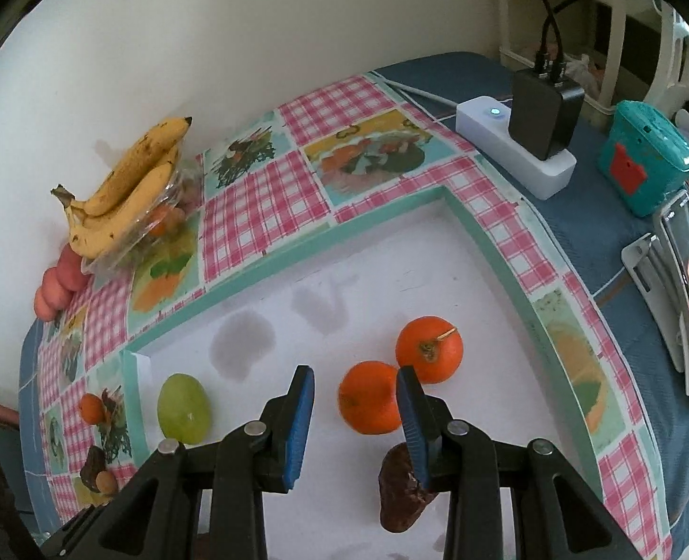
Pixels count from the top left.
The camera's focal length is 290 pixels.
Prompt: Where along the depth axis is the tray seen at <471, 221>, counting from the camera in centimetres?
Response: 16.1 cm

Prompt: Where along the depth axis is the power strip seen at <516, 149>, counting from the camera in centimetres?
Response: 18.3 cm

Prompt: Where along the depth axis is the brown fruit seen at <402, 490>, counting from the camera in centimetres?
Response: 10.8 cm

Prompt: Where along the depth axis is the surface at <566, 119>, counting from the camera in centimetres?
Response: 13.5 cm

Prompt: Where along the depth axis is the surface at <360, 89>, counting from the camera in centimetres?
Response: 31.0 cm

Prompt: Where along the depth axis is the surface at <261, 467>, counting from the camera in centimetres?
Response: 6.3 cm

